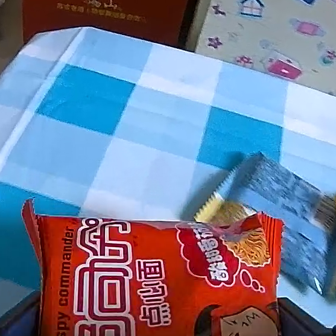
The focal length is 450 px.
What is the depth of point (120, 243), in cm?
14.1
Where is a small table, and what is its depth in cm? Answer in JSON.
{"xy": [115, 98], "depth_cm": 29.4}
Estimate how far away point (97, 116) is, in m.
0.282
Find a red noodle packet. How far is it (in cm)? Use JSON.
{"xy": [157, 315], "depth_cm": 12.3}
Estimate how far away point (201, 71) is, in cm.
32.3
